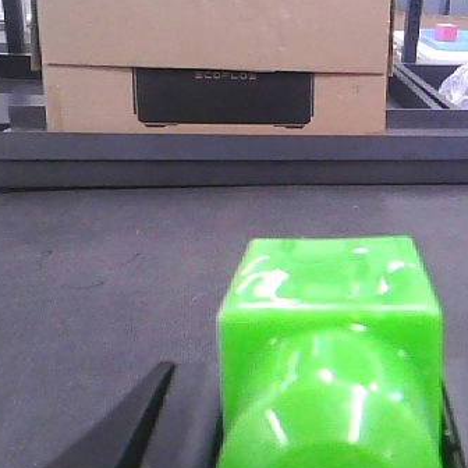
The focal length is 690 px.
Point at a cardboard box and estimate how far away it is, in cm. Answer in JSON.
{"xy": [152, 49], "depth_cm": 87.8}
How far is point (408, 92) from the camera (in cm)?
168.7
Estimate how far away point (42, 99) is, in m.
1.569
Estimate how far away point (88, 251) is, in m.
0.753
